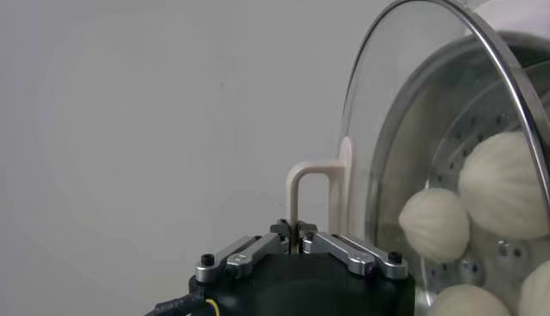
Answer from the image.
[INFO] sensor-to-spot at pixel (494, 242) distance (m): 0.235
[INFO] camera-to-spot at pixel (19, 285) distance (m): 0.569
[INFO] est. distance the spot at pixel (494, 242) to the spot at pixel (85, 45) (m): 0.699
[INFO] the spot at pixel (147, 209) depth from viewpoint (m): 0.565
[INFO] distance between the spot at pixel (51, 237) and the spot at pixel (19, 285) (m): 0.119
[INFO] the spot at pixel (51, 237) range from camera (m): 0.564
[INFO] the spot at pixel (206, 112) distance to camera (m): 0.552
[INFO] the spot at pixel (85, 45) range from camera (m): 0.543
